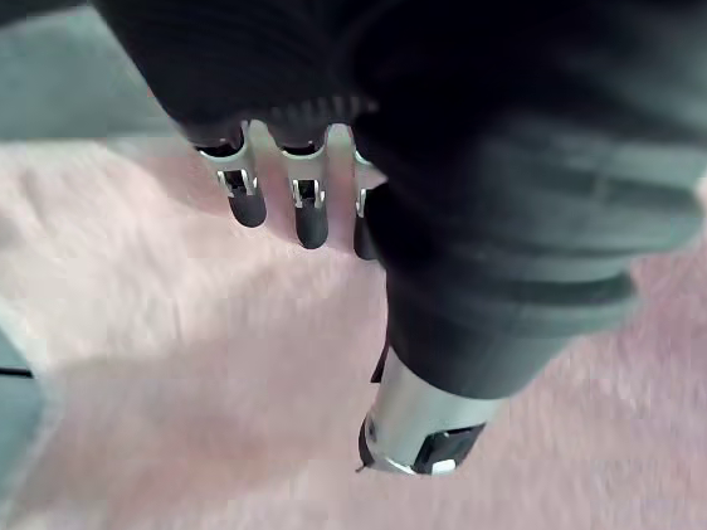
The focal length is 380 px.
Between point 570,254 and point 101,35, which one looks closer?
point 570,254

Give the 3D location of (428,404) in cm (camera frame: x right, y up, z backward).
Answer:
(1.6, -3.0, -7.7)

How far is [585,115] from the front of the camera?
0.148 ft

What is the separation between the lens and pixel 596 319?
6.3 cm

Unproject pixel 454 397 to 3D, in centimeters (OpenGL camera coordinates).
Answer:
(2.0, -2.6, -7.3)

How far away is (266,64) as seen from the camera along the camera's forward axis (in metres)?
0.070

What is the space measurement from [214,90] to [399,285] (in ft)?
0.181

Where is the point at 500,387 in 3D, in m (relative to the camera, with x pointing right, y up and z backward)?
(0.028, -0.024, -0.071)

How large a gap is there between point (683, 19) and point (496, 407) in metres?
0.072

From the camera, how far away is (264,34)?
0.064 metres

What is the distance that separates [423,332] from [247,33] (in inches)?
2.30

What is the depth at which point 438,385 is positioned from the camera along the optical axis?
7.2cm

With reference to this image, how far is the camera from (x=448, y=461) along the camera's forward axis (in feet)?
0.321

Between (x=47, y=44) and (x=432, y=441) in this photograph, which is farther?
(x=47, y=44)

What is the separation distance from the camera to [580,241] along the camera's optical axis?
0.055 meters

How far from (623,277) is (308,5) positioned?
66 mm

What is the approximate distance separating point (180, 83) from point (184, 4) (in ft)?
0.067

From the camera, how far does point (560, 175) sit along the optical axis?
0.163ft

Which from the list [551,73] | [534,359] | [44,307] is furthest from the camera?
[44,307]

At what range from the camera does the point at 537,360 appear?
0.221 ft

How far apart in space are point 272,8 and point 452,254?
0.045 metres

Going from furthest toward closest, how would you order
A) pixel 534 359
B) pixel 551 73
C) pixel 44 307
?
pixel 44 307 → pixel 534 359 → pixel 551 73

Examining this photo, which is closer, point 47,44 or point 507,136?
point 507,136
